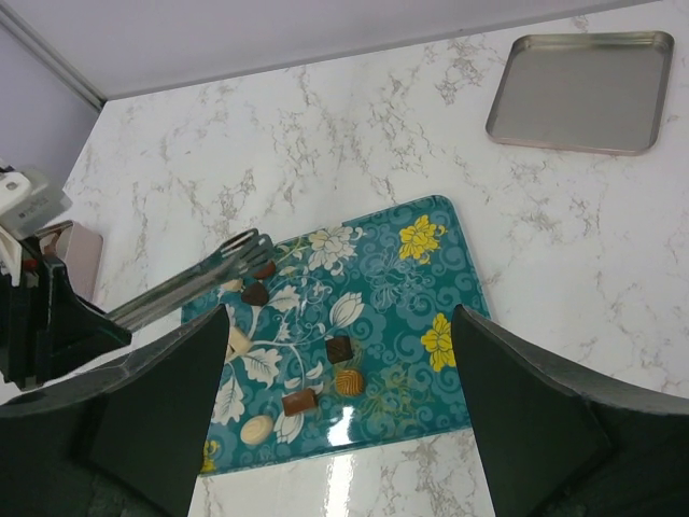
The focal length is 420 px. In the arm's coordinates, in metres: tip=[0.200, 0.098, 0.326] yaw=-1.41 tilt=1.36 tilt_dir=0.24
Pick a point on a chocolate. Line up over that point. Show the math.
Chocolate: at (299, 401)
Going straight down, the gripper lands at: (448, 420)
Error right in the image ≈ -0.152 m
Error up in the image ≈ 0.025 m
Image right, in the arm's axes = (cos(yaw), sin(yaw)) = (cos(-1.41), sin(-1.41)) = (0.160, -0.987)
Image up, in the arm's axes = (-sin(yaw), cos(yaw)) = (0.987, 0.160)
Move = error right · image right + error up · image up = -0.152 · (0.160, -0.987) + 0.025 · (0.987, 0.160) = (0.000, 0.154) m
New position = tip + move = (0.200, 0.098) + (0.000, 0.154) = (0.200, 0.252) m
Length of the move = √(0.000² + 0.154²) = 0.154 m
Lined up before moving (within 0.02 m)? 0.154 ≥ 0.02, so no
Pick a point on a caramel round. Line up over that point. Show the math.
Caramel round: at (350, 385)
Going straight down, the gripper lands at: (448, 420)
Error right in the image ≈ -0.094 m
Error up in the image ≈ 0.038 m
Image right, in the arm's axes = (cos(yaw), sin(yaw)) = (cos(-1.41), sin(-1.41)) = (0.160, -0.987)
Image up, in the arm's axes = (-sin(yaw), cos(yaw)) = (0.987, 0.160)
Move = error right · image right + error up · image up = -0.094 · (0.160, -0.987) + 0.038 · (0.987, 0.160) = (0.022, 0.099) m
New position = tip + move = (0.200, 0.098) + (0.022, 0.099) = (0.222, 0.197) m
Length of the move = √(0.022² + 0.099²) = 0.101 m
Lined up before moving (within 0.02 m)? 0.101 ≥ 0.02, so no
